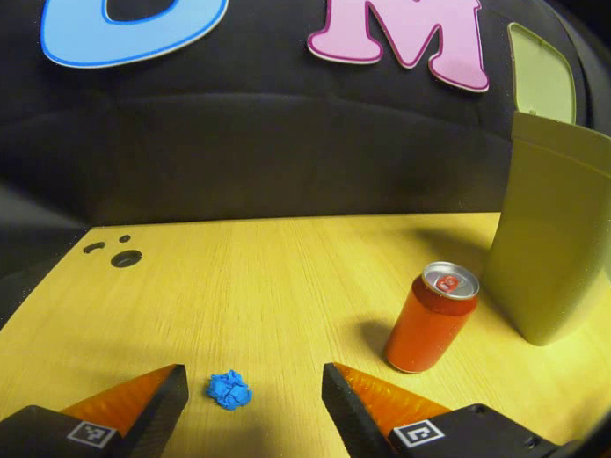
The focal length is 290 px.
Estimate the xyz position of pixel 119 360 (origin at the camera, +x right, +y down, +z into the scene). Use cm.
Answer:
(-18.4, 15.4, 21.0)

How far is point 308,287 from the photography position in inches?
14.34

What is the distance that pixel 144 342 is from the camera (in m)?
0.241

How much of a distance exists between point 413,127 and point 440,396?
44.7cm

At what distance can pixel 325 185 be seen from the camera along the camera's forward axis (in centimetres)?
49.6

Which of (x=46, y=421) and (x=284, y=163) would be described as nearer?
(x=46, y=421)

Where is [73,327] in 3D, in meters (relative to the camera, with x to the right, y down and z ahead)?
(-0.274, 0.135, 0.233)

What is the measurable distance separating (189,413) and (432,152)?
0.571 metres

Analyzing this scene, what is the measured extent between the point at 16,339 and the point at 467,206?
87.5cm

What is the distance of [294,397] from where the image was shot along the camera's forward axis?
20.8 centimetres

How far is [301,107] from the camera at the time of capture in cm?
39.0

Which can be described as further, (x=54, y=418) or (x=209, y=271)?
(x=209, y=271)

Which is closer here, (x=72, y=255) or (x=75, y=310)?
(x=75, y=310)

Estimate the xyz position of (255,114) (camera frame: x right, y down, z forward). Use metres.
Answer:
(-0.066, -0.193, 0.382)

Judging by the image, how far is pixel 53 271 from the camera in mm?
327

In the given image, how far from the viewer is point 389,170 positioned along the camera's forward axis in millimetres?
496

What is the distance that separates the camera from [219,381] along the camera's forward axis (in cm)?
19.5

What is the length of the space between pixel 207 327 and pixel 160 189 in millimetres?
291

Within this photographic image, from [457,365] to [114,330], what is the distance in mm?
393

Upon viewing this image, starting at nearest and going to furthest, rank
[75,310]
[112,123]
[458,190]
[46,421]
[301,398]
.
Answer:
1. [46,421]
2. [301,398]
3. [75,310]
4. [112,123]
5. [458,190]

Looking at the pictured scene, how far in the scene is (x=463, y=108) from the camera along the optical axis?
1.403 feet

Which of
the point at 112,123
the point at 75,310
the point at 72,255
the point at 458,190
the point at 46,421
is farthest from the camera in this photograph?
the point at 458,190

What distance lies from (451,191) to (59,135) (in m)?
0.760
